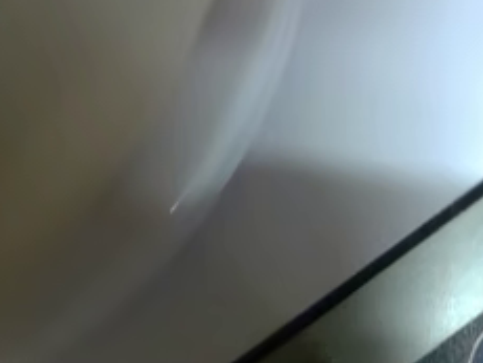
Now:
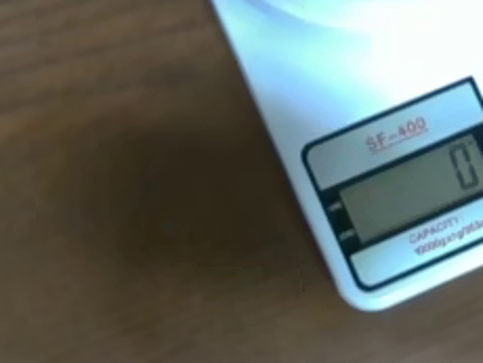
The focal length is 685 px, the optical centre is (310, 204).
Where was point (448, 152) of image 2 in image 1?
out of view
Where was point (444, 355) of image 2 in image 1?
out of view
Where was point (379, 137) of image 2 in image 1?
out of view
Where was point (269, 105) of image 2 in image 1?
out of view
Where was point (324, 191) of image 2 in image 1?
out of view
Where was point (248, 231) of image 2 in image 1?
out of view
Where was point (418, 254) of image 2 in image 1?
out of view
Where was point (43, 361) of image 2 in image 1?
out of view
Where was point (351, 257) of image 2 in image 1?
out of view
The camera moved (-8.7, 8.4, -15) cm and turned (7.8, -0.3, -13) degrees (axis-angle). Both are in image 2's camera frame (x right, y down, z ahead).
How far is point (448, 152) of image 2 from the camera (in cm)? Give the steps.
Same point in image 1: out of view, so can't triangulate
Estimated depth ~ 23.9 cm
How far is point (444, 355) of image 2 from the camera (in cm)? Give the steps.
Same point in image 1: out of view, so can't triangulate
Estimated depth ~ 23.9 cm
